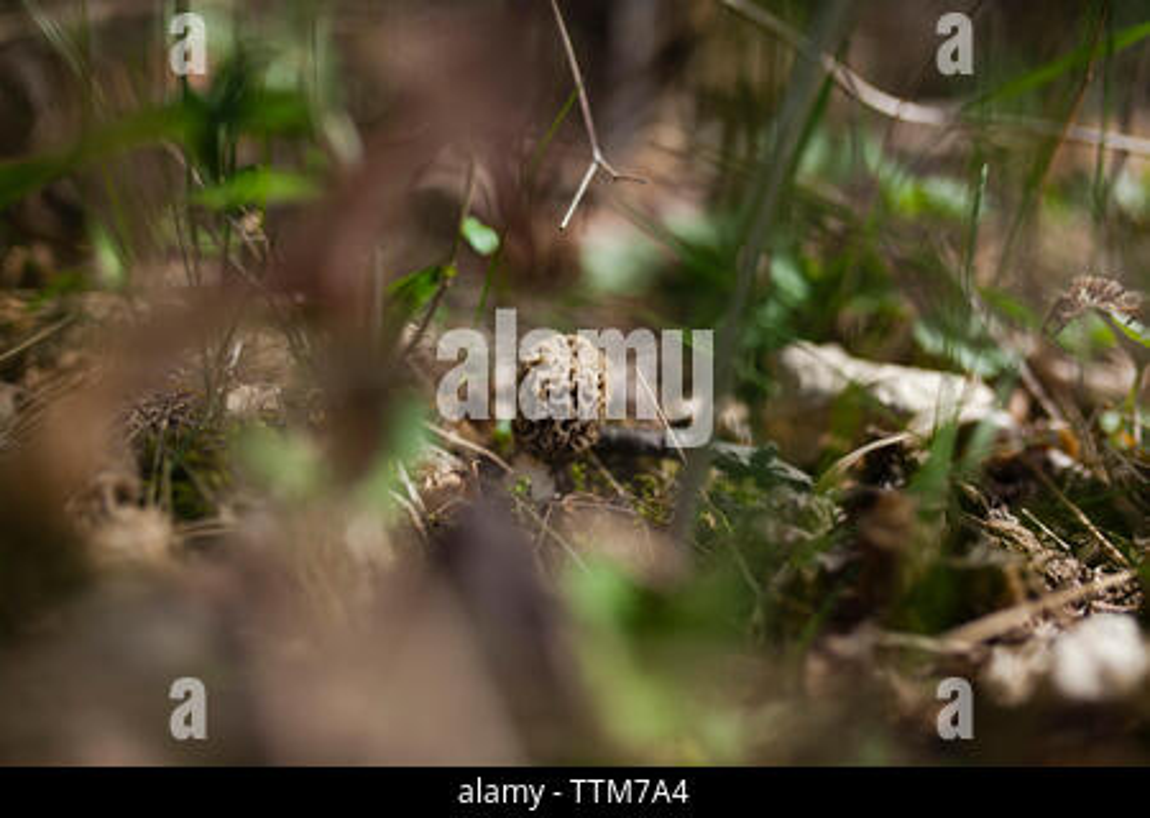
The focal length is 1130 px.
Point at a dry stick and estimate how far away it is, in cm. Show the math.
Pixel: (1031, 612)
Edges: (939, 640), (1133, 573)
Size in pixels = sqrt((1133 - 939)^2 + (640 - 573)^2) = 205 px
True size: about 6.5 cm
Distance = focal length * true size / size in pixels = 1130 * 6.5 / 205 = 35.8 cm
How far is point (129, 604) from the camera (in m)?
0.314
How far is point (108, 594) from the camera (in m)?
0.319
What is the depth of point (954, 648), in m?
0.349
